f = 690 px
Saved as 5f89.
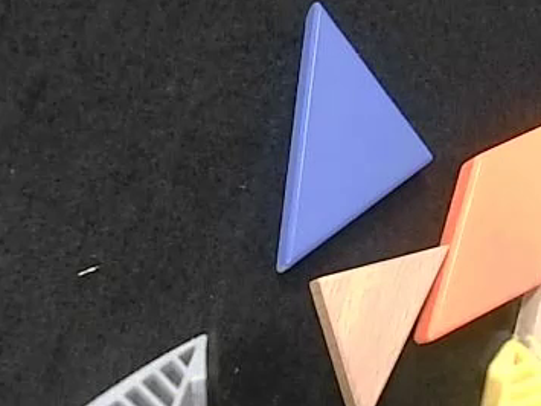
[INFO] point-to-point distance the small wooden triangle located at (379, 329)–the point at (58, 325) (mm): 72
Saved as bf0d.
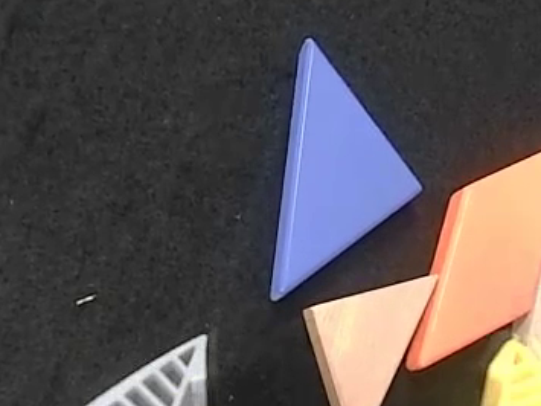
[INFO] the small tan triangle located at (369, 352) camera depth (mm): 158
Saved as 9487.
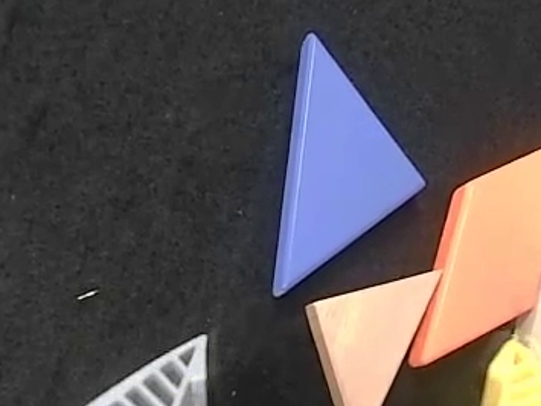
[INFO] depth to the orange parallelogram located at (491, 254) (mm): 170
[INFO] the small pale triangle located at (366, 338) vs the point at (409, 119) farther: point at (409, 119)
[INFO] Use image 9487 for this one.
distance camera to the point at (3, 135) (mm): 159
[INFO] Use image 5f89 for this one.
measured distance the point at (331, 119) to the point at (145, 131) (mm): 43
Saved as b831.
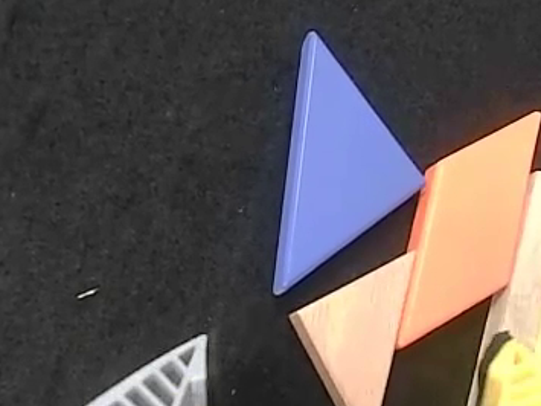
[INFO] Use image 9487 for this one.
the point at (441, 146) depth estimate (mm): 185
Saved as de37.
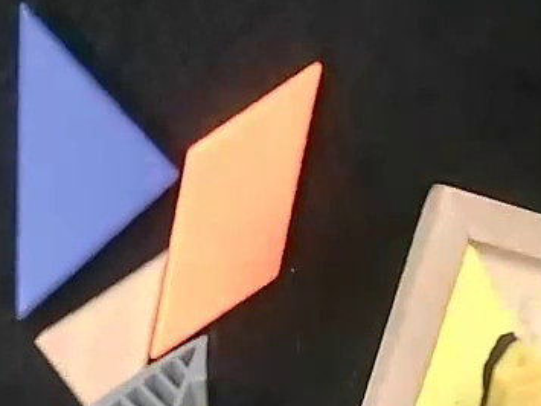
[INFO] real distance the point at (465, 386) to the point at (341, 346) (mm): 31
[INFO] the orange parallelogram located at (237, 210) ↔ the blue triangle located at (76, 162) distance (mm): 35
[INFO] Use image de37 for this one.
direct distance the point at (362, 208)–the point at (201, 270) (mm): 39
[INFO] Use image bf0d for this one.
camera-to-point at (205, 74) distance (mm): 177
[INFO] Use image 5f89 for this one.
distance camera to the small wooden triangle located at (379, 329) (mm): 161
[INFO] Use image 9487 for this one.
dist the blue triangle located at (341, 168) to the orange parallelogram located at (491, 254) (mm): 43
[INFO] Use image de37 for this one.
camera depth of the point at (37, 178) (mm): 140
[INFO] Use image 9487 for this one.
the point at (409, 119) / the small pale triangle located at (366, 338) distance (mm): 61
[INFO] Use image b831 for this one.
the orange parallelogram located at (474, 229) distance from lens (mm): 158
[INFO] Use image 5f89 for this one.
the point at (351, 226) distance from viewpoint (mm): 168
